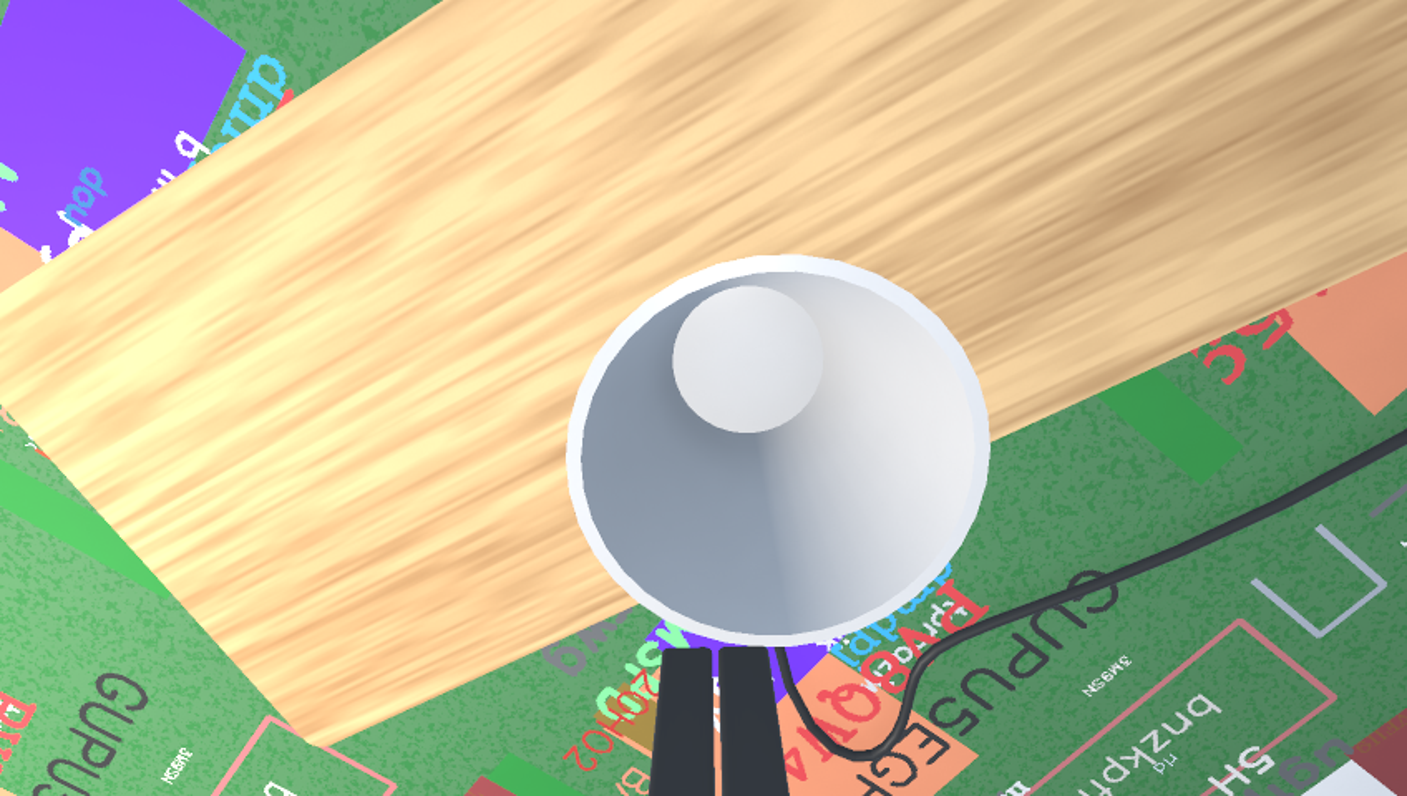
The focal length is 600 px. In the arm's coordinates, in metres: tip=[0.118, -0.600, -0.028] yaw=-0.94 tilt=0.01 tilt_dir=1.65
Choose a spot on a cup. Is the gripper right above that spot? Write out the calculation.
Cup: at (777, 450)
Spot straight below the gripper: (714, 581)
Error right in the picture ≈ 0.022 m
Error up in the picture ≈ 0.008 m
Picture right, in the arm's axes = (cos(yaw), sin(yaw)) = (cos(-0.94), sin(-0.94)) = (0.590, -0.808)
Picture up, in the arm's axes = (-sin(yaw), cos(yaw)) = (0.808, 0.590)
Move = error right · picture right + error up · picture up = 0.022 · (0.590, -0.808) + 0.008 · (0.808, 0.590) = (0.019, -0.013) m
New position = tip + move = (0.118, -0.600) + (0.019, -0.013) = (0.137, -0.613) m
Distance to move = √(0.019² + (-0.013)²) = 0.023 m
Lined up (within 0.02 m)? 0.023 ≥ 0.02, so no
